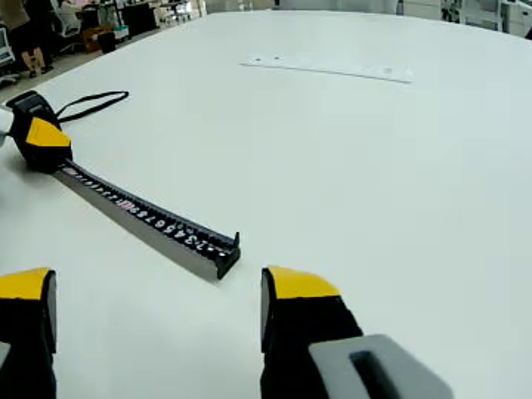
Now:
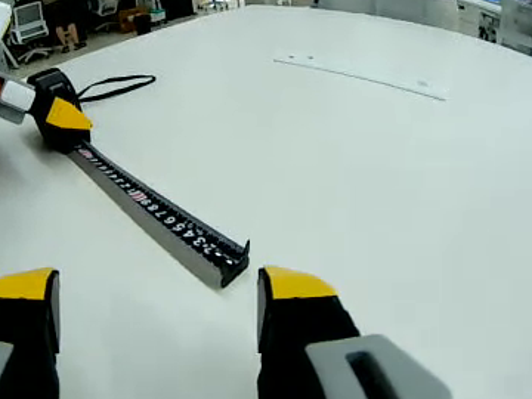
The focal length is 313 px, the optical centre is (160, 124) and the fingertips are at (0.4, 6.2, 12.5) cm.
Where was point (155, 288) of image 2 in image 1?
[154, 288]
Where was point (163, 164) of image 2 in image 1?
[149, 173]
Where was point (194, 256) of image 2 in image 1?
[187, 253]
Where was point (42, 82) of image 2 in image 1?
[21, 105]
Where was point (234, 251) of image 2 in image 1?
[225, 244]
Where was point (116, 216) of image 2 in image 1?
[106, 226]
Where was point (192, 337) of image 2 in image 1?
[190, 339]
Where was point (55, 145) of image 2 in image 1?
[38, 166]
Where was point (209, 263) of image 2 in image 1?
[203, 258]
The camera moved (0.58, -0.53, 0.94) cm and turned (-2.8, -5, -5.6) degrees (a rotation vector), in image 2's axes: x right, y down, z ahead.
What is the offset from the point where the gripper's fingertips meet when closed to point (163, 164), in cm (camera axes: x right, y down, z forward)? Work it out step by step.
Match in image 1: (149, 173)
Lens distortion: small
Without the rotation = (149, 173) rotated by (2.8, 5, 5.6) degrees = (172, 157)
Parallax in x = 172 - 163 = 9 px, too small to triangulate
Depth by eye ≈ 28.6 cm
Right of the camera = (x - centre x) * depth / focal length = (163 - 160) * 28.6 / 313 = 0.3 cm
Down from the camera = (y - centre y) * depth / focal length = (164 - 124) * 28.6 / 313 = 3.7 cm
Offset = (right, down, depth) - fingertips = (0.3, 3.7, 28.6) - (0.4, 6.2, 12.5) = (-0.1, -2.5, 16.1) cm
Between the fingers? no
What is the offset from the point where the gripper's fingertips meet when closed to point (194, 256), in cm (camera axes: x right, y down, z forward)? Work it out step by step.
Match in image 1: (187, 253)
Lens distortion: small
Without the rotation = (187, 253) rotated by (2.8, 5, 5.6) degrees = (202, 240)
Parallax in y = 240 - 256 = -16 px
Pixels from centre = 240 - 124 = 116 px
Depth = (focal length * move down - pixels from centre * move ahead) / parallax = (313 * (-0.53) - 116 * 0.94) / (-16) = (-165.89 - 109.04) / (-16) = -274.93 / (-16) = 17.2 cm
Right of the camera ≈ 2.0 cm
Down from the camera ≈ 7.8 cm
Offset = (right, down, depth) - fingertips = (2.0, 7.8, 17.2) - (0.4, 6.2, 12.5) = (1.6, 1.6, 4.7) cm
Between the fingers? no
